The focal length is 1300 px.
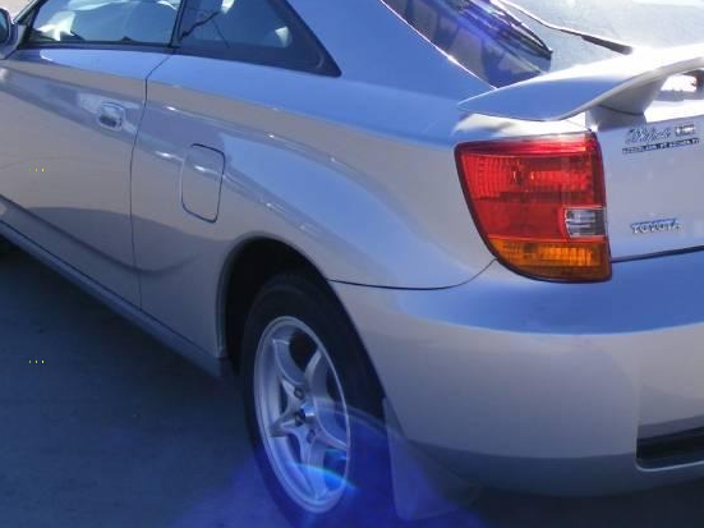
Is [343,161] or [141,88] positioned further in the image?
[141,88]

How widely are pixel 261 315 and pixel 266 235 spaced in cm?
26

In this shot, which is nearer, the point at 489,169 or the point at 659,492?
the point at 489,169

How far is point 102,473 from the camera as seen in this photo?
12.6ft

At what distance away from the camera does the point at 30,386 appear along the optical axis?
443 cm

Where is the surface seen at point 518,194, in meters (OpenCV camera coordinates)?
(0.35, -0.15, 2.73)

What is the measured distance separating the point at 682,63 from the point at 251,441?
5.41 feet

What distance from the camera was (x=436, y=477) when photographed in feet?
9.87

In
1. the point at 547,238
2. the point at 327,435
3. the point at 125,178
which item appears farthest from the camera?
the point at 125,178

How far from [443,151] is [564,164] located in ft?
0.87

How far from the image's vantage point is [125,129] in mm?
3946

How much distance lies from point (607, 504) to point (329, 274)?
114 centimetres

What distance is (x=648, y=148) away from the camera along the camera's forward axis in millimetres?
2722

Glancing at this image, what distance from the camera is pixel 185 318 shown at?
12.5 feet

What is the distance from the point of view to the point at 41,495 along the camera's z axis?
147 inches

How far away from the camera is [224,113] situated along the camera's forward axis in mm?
3478

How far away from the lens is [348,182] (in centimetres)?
302

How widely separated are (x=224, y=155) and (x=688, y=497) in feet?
5.18

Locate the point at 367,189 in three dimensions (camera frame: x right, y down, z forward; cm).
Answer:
(4, -17, 297)

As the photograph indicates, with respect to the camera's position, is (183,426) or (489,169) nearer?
(489,169)

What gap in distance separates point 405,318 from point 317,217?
38cm

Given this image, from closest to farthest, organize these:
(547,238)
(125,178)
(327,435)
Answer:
(547,238)
(327,435)
(125,178)

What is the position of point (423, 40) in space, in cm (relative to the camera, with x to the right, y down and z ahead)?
(17, -54, 312)
